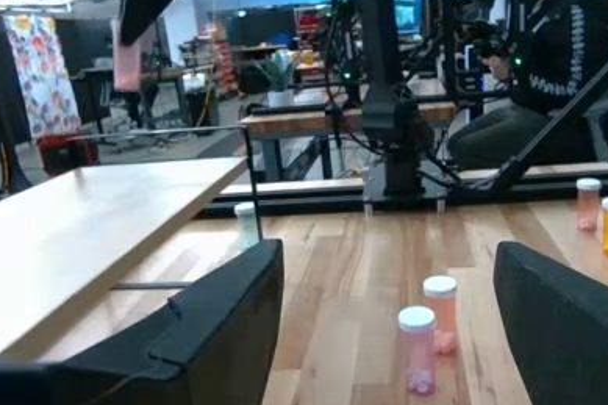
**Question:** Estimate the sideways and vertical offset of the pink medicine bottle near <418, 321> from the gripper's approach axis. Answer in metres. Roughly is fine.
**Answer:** 0.03 metres right and 0.16 metres down.

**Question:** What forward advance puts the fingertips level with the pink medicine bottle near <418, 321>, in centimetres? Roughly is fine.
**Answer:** About 21 centimetres.

